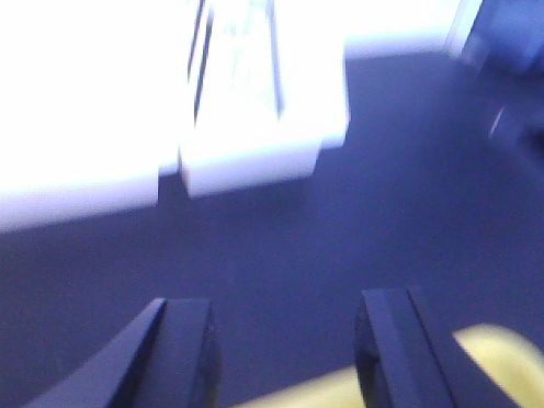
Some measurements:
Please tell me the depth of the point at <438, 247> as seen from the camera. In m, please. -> 0.505
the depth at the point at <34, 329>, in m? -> 0.394
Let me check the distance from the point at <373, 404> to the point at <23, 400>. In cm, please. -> 32.9
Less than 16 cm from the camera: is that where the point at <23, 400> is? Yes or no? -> No
